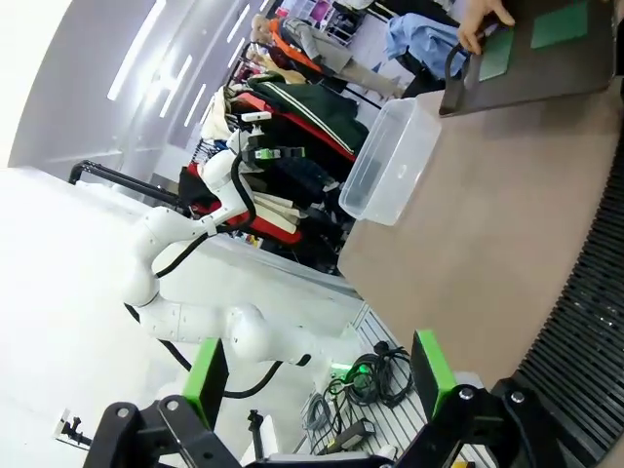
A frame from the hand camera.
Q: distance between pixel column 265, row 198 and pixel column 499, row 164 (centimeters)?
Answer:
158.9
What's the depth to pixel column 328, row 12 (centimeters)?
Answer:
645.9
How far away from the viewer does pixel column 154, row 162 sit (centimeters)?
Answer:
579.0
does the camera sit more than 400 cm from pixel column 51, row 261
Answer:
no
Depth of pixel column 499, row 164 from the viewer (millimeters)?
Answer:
585
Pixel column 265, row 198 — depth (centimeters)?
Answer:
204.1
